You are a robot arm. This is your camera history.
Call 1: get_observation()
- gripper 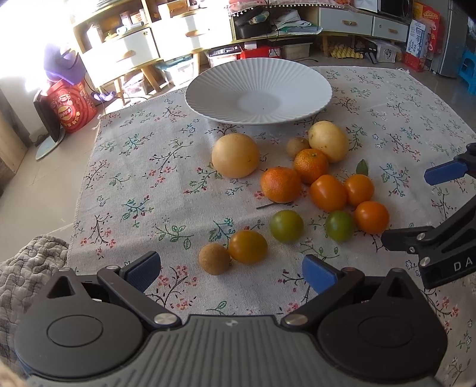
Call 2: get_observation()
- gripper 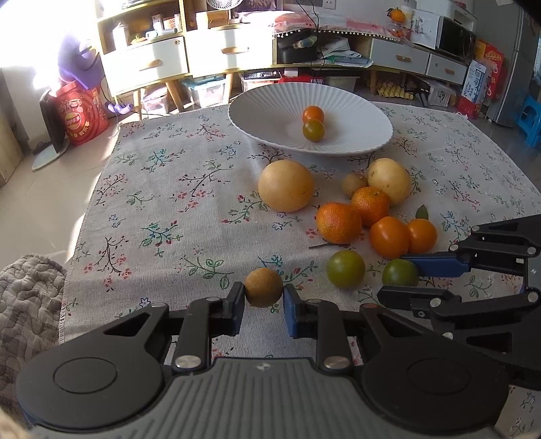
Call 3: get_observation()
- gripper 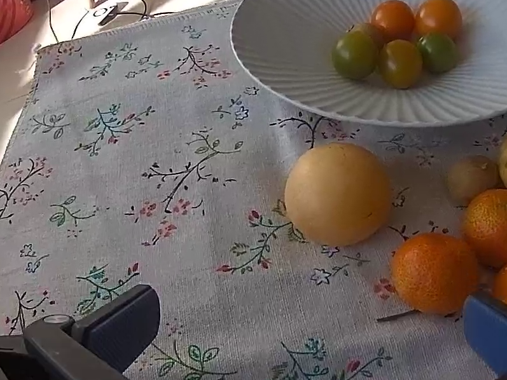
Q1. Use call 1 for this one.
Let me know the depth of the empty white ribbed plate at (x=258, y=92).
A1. The empty white ribbed plate at (x=258, y=92) sits 32 centimeters from the camera.

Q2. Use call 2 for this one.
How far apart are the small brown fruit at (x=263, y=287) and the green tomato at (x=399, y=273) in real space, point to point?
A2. distance from the small brown fruit at (x=263, y=287) to the green tomato at (x=399, y=273) is roughly 9 centimeters

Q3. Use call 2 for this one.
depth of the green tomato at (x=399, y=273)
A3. The green tomato at (x=399, y=273) lies at roughly 15 centimeters from the camera.

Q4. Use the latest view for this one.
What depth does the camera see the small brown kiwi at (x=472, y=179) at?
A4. Seen from the camera, the small brown kiwi at (x=472, y=179) lies at a depth of 22 centimeters.

